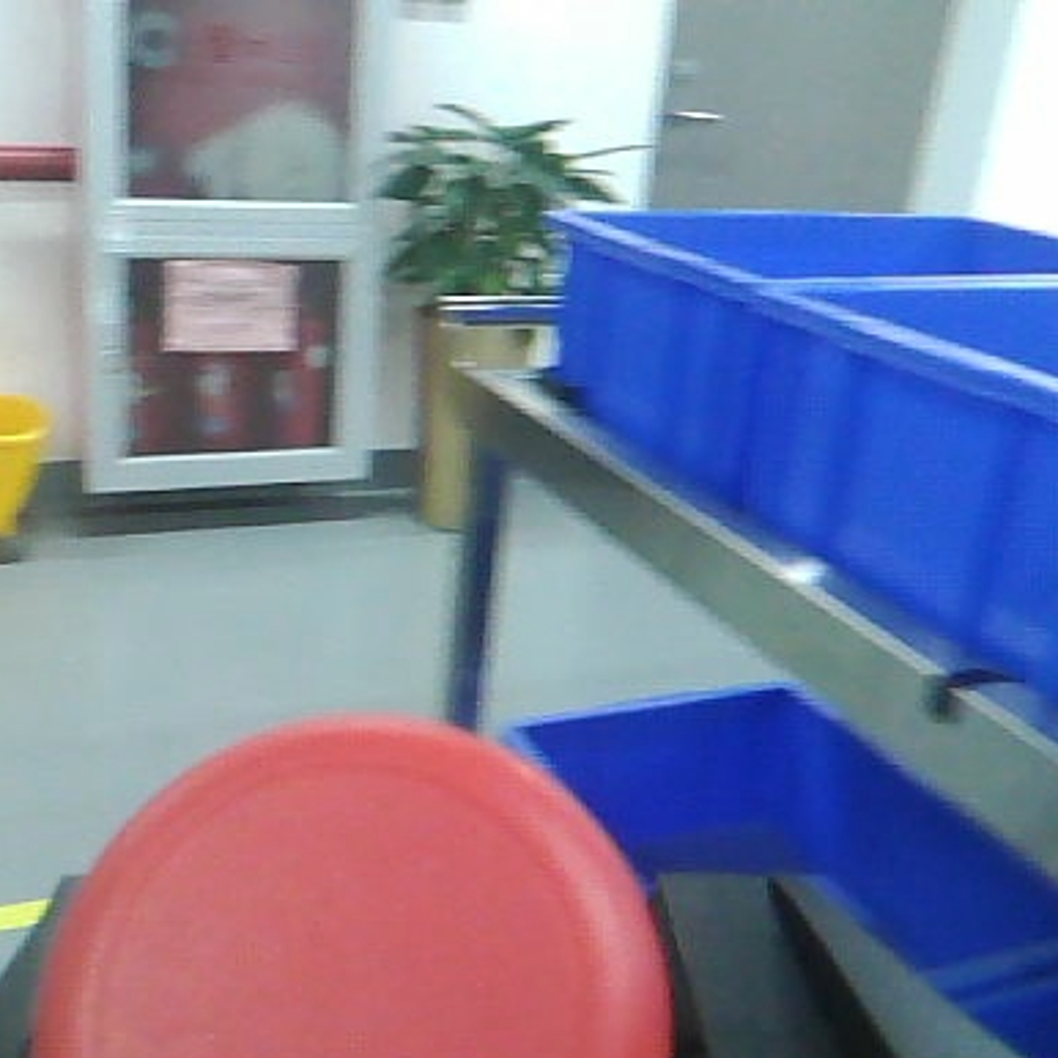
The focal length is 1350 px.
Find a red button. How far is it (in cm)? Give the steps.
Location: (352, 1053)
Edge pixels: (39, 1015), (667, 1015)
Span in pixels = 667 − 39 = 628 px
Real span ≈ 3.8 cm
Depth = focal length × real span ÷ span in pixels = 1350 × 3.8 ÷ 628 = 8.2 cm
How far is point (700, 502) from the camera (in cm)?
100.7
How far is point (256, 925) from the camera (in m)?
0.084
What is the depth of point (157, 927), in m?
0.084
